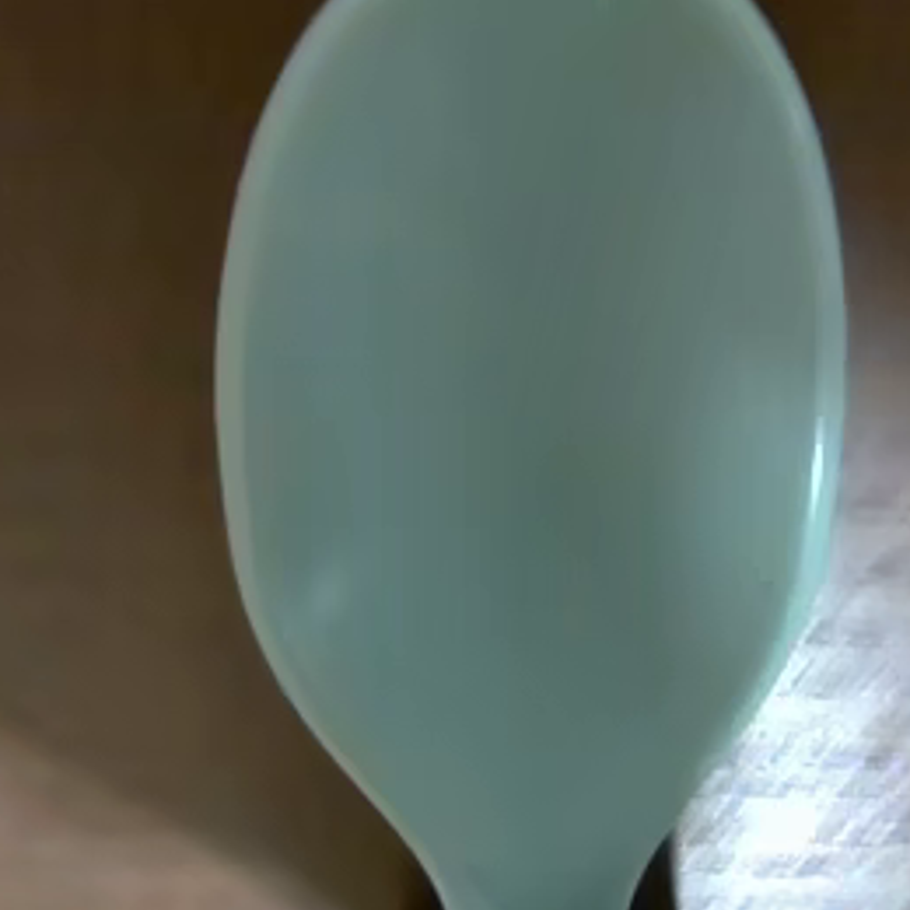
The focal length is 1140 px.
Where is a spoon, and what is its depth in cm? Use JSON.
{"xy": [533, 341], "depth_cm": 5.7}
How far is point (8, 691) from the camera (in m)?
0.080
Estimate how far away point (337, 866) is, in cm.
9.0
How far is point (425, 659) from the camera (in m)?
0.068
